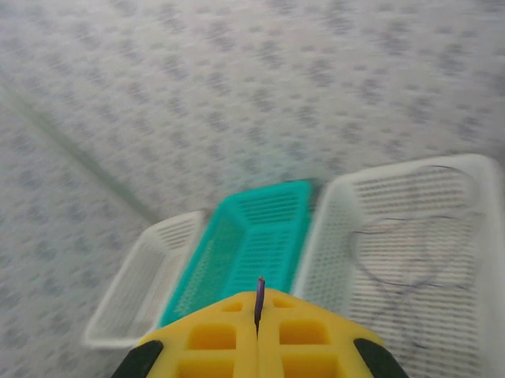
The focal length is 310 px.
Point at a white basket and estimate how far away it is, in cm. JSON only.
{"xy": [129, 313], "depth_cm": 80.4}
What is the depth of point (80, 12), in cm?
53.3
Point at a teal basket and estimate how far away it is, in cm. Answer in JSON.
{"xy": [253, 238], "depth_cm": 77.6}
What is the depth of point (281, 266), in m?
0.52
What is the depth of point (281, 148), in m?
0.64
